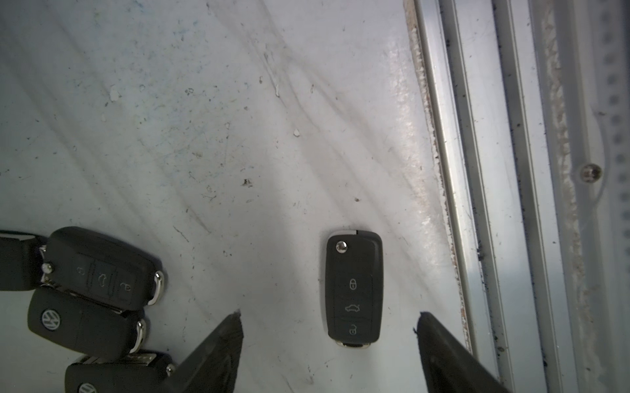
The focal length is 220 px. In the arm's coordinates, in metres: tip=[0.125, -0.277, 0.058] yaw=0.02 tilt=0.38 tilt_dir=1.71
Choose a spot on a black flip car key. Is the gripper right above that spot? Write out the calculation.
Black flip car key: pixel (353, 247)
Where the gripper would land: (326, 285)
Offset right in the picture ~ 0.014 m
Offset up in the picture ~ 0.022 m
Picture right, in the arm's axes = (cos(yaw), sin(yaw)) = (cos(0.02), sin(0.02)) = (1.000, 0.020)
Picture up, in the arm's axes = (-sin(yaw), cos(yaw)) = (-0.020, 1.000)
Move = offset right * picture right + offset up * picture up = 0.014 * (1.000, 0.020) + 0.022 * (-0.020, 1.000) = (0.014, 0.022) m
Goal = tip + move = (0.125, -0.277) + (0.014, 0.022) = (0.139, -0.255) m
Distance to move = sqrt(0.014**2 + 0.022**2) = 0.026 m
Lined up (within 0.02 m)? 0.026 >= 0.02, so no
